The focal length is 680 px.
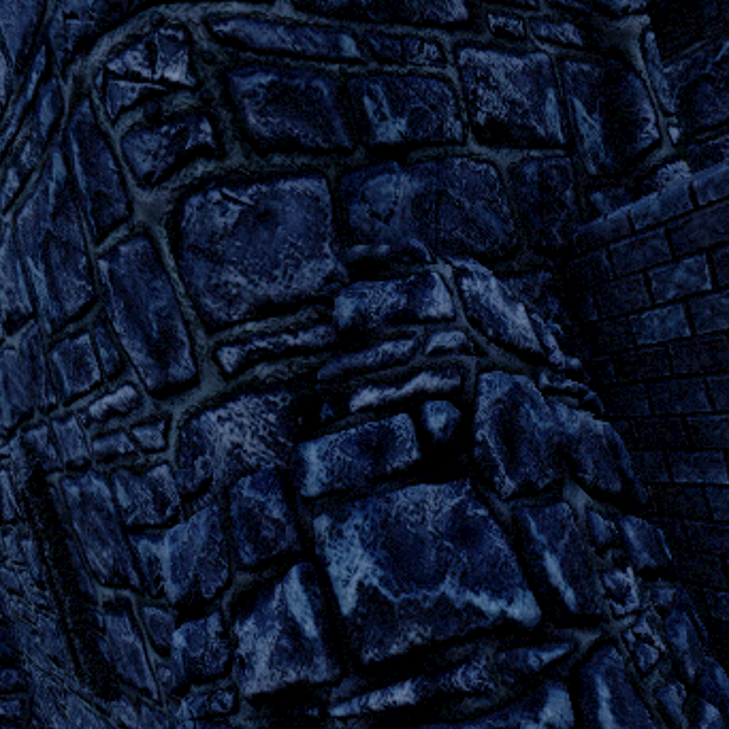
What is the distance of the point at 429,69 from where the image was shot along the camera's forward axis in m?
3.46

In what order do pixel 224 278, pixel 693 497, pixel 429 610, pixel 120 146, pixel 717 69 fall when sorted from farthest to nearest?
pixel 717 69, pixel 693 497, pixel 120 146, pixel 224 278, pixel 429 610

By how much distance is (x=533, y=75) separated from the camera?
4.01 m

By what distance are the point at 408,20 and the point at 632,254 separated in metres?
1.60

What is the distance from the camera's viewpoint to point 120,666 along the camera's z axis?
16.0 ft

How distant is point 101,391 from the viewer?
3.83 metres

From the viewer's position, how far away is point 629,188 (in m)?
4.46

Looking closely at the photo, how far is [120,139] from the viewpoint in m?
2.93

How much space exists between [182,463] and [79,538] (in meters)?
2.20

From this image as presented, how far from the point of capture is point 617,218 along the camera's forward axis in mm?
3484

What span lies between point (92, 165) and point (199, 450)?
1406mm

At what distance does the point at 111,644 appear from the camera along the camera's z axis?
4.91 meters

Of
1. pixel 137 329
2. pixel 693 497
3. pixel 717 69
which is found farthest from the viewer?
pixel 717 69

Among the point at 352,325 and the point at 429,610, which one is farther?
the point at 352,325

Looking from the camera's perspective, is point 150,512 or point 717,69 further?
point 717,69

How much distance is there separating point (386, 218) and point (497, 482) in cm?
130

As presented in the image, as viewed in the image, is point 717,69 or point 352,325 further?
point 717,69

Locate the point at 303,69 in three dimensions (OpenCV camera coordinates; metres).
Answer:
(-0.26, -1.24, 2.96)

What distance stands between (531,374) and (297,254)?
1157 mm

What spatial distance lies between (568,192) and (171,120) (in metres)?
2.32

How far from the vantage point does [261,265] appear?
2.74m

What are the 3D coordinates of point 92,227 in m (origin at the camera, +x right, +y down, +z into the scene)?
(-1.32, -0.66, 3.37)

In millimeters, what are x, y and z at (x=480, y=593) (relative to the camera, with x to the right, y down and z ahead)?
(397, 787, 2286)
